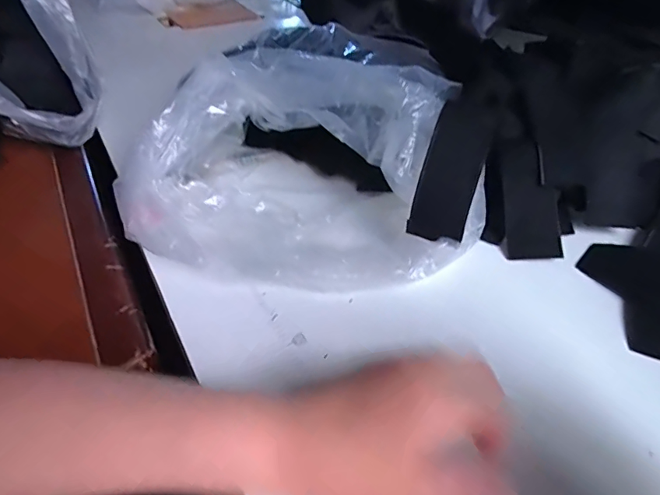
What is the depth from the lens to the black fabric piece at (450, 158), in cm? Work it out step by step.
Edges: (474, 99), (430, 240)
Real size across the view: about 13.1 cm
Apparent size = sqrt((474 - 430)^2 + (240 - 99)^2) = 148 px
Focal length: about 460 px
Depth = focal length * real size / apparent size = 460 * 13.1 / 148 = 40.7 cm
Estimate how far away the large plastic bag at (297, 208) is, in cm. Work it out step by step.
Edges: (114, 183), (482, 183)
Real size across the view: about 36.4 cm
Apparent size = 482 - 114 = 368 px
Depth = focal length * real size / apparent size = 460 * 36.4 / 368 = 45.5 cm
